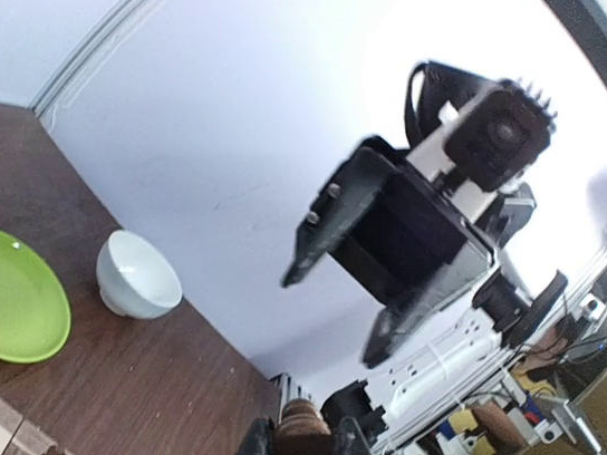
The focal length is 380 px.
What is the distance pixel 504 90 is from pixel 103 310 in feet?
1.457

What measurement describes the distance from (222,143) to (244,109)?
0.232 feet

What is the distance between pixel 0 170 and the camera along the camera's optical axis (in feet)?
1.256

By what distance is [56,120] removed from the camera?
626mm

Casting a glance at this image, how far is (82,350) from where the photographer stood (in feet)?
1.052

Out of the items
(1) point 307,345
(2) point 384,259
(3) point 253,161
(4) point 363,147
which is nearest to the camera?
(4) point 363,147

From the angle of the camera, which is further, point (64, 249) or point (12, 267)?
point (64, 249)

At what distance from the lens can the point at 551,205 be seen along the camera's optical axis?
64.6cm

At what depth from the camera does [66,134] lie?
2.063 feet

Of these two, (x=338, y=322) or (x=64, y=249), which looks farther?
(x=338, y=322)

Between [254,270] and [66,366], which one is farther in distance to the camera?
[254,270]

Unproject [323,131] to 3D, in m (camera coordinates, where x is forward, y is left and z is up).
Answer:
(0.639, -0.034, 0.168)

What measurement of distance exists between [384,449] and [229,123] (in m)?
0.729

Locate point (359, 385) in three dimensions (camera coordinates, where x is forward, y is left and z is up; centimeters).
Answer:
(46.8, -7.6, -21.0)

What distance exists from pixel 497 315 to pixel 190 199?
1.743 ft

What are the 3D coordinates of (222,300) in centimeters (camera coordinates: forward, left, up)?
(67.0, 14.8, -13.3)

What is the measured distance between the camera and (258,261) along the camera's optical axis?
0.665 metres

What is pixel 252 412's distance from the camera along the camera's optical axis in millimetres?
499

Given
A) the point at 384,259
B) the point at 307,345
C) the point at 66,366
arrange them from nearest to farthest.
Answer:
the point at 384,259
the point at 66,366
the point at 307,345

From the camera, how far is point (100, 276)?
15.25 inches

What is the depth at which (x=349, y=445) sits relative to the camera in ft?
0.244

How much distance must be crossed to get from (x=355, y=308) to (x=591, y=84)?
2.330ft

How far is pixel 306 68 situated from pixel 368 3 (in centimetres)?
17.8
